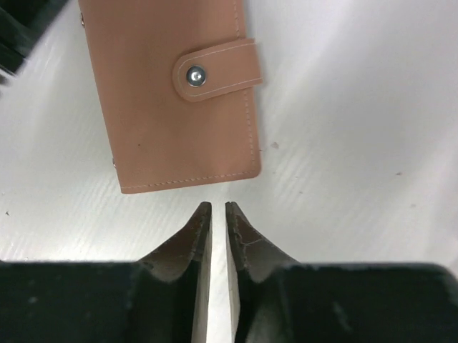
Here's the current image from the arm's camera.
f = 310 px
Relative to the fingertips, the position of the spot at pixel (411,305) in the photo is lower.
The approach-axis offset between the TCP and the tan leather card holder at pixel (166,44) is 5.7 centimetres.
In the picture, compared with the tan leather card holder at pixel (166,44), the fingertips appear lower.
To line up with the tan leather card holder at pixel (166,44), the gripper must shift left.
